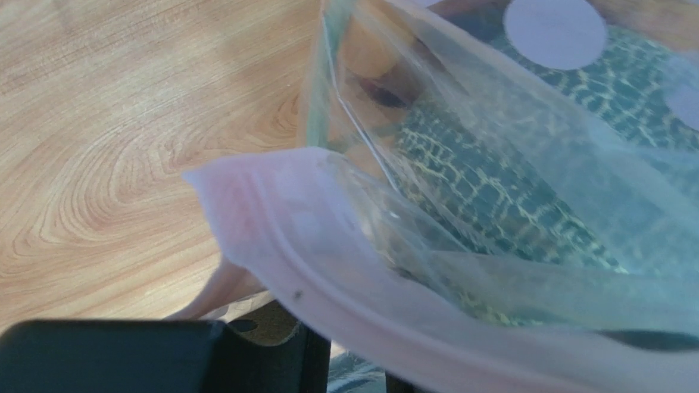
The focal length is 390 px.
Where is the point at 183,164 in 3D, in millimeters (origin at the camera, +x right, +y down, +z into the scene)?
(-84, -16, 198)

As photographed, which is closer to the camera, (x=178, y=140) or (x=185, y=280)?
(x=178, y=140)

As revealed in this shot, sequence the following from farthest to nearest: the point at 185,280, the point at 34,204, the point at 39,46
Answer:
the point at 185,280 > the point at 34,204 > the point at 39,46

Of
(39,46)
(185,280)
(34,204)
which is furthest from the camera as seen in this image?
(185,280)

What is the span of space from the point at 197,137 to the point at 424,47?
0.394 feet

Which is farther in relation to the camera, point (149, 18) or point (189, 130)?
point (189, 130)

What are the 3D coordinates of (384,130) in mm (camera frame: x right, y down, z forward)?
(17, -31, 180)

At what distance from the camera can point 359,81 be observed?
19.3 centimetres

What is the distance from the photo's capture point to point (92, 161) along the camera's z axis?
18.6 cm

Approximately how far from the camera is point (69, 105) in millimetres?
175

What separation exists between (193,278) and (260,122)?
0.099 meters

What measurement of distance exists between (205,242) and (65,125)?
0.085m

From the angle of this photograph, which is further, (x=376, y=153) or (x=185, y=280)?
(x=185, y=280)

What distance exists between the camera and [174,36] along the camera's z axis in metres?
0.176

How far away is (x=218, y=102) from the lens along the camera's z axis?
7.52 inches

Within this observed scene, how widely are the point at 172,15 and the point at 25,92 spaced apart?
7.1cm

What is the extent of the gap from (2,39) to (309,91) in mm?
127

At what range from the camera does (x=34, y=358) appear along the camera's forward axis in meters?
0.032

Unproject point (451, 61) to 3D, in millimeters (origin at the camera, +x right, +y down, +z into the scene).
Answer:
(48, -64, 182)

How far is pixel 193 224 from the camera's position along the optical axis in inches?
8.32

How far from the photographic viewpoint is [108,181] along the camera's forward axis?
0.629ft

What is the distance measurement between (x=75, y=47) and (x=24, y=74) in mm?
24

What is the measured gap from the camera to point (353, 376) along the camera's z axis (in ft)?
0.945
